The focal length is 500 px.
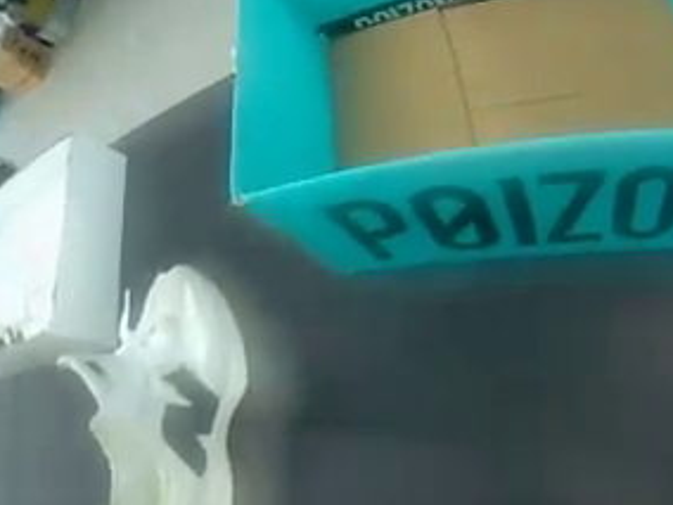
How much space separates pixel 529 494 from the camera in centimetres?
32.5

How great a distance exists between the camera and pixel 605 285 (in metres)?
0.352

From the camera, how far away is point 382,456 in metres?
0.385

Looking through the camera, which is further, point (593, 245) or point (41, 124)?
point (41, 124)

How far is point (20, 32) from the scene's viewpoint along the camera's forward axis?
2641 millimetres

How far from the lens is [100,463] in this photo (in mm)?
523

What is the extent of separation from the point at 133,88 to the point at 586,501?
2333mm

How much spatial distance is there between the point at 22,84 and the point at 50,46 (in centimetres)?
35.4

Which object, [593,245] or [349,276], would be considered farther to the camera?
[349,276]

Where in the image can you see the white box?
(43, 259)

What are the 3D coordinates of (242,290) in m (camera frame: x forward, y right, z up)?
(0.505, -0.096, -0.039)

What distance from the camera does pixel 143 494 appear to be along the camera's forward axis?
0.382 m

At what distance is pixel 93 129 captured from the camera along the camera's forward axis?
220.4 centimetres

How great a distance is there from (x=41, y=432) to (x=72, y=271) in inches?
10.63

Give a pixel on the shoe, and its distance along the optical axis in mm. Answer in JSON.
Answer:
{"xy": [171, 411], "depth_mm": 403}

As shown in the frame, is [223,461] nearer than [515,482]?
No

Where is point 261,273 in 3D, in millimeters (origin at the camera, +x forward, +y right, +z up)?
(501, -75, -22)

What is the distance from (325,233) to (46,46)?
3.400 m

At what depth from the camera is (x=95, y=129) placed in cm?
219.6

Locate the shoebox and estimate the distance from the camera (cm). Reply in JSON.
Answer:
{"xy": [562, 209], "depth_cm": 30.5}
